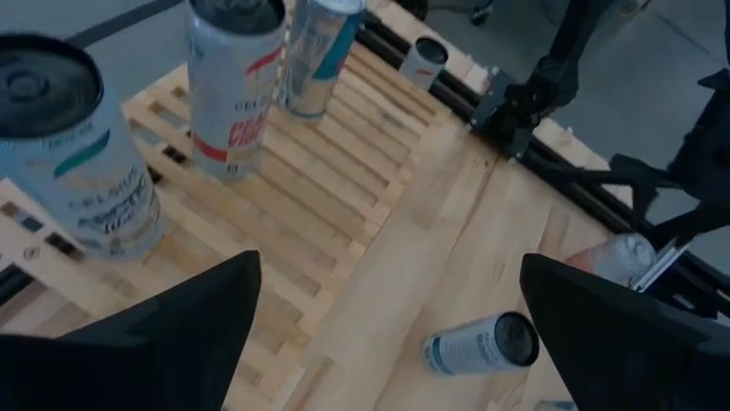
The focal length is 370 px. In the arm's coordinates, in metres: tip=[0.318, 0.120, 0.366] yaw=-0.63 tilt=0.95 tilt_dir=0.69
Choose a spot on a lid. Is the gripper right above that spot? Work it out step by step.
Lid: pixel (49, 73)
Going straight down, the gripper lands at: (291, 374)
Offset right in the image ~ -0.137 m
Offset up in the image ~ 0.088 m
Image right, in the arm's axes = (cos(yaw), sin(yaw)) = (cos(-0.63), sin(-0.63)) = (0.808, -0.589)
Image up, in the arm's axes = (-sin(yaw), cos(yaw)) = (0.589, 0.808)
Move = offset right * image right + offset up * image up = -0.137 * (0.808, -0.589) + 0.088 * (0.589, 0.808) = (-0.059, 0.152) m
Goal = tip + move = (0.318, 0.120) + (-0.059, 0.152) = (0.259, 0.272) m
Length of the move = sqrt((-0.059)**2 + 0.152**2) = 0.163 m
Lined up (within 0.02 m)? 0.163 >= 0.02, so no
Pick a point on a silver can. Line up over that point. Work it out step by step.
Silver can: pixel (493, 344)
Going straight down, the gripper lands at: (291, 374)
Offset right in the image ~ 0.197 m
Offset up in the image ~ 0.039 m
Image right, in the arm's axes = (cos(yaw), sin(yaw)) = (cos(-0.63), sin(-0.63)) = (0.808, -0.589)
Image up, in the arm's axes = (-sin(yaw), cos(yaw)) = (0.589, 0.808)
Move = offset right * image right + offset up * image up = 0.197 * (0.808, -0.589) + 0.039 * (0.589, 0.808) = (0.182, -0.085) m
Goal = tip + move = (0.318, 0.120) + (0.182, -0.085) = (0.500, 0.035) m
Length of the move = sqrt(0.182**2 + (-0.085)**2) = 0.201 m
Already lined up (within 0.02 m)? 0.201 >= 0.02, so no
